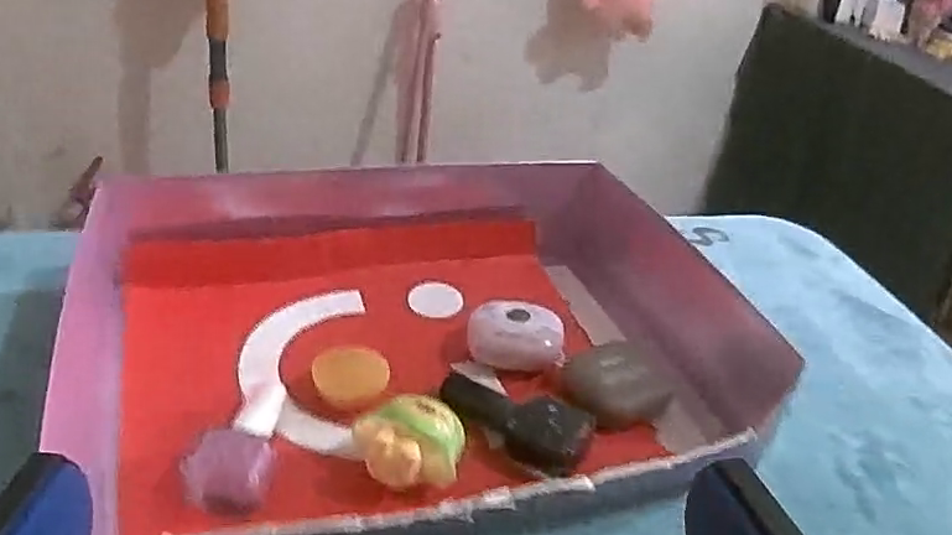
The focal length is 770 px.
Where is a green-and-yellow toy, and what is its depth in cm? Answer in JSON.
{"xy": [406, 441], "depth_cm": 30.1}
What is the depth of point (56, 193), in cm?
137.6
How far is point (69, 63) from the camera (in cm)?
126.0
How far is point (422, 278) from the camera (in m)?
0.462
